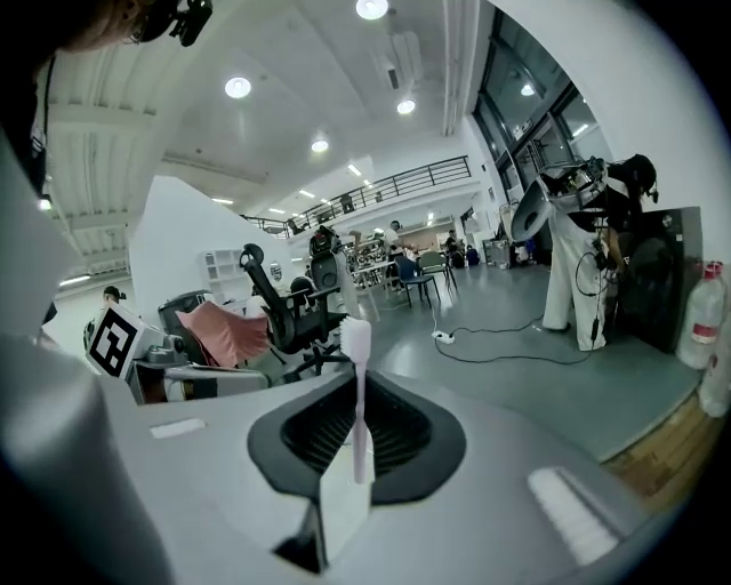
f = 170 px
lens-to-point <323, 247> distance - 1.9 meters.
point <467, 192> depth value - 4.5 meters.
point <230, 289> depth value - 3.1 meters.
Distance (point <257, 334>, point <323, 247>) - 1.1 meters.
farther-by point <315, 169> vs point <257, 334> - 4.6 meters.
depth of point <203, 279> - 2.6 meters.
